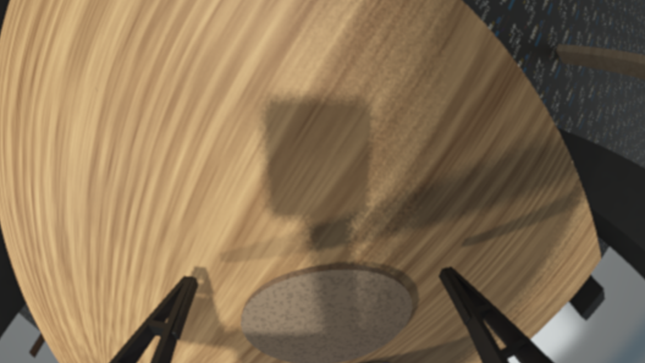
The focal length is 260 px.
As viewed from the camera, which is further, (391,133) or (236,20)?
(391,133)

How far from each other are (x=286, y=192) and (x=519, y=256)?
159 mm

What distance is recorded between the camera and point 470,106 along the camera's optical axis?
8.9 cm

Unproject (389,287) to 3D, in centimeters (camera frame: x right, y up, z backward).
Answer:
(3.4, -5.3, -11.9)

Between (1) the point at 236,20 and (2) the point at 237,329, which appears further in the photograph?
(2) the point at 237,329

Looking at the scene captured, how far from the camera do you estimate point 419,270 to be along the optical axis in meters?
0.122

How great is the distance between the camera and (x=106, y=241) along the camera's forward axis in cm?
9.8

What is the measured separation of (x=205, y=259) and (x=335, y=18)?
112 mm

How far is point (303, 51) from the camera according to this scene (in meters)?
0.076

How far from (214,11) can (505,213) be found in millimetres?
160

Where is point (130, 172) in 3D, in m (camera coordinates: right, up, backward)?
(-0.079, 0.003, -0.085)

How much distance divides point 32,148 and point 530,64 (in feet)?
5.235

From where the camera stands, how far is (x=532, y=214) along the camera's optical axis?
11.9 centimetres

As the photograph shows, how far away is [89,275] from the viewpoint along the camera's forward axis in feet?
0.351

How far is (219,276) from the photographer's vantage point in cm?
11.1

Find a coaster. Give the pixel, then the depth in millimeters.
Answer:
[326,313], 123 millimeters

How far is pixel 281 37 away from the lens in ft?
0.240

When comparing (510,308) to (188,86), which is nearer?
(188,86)
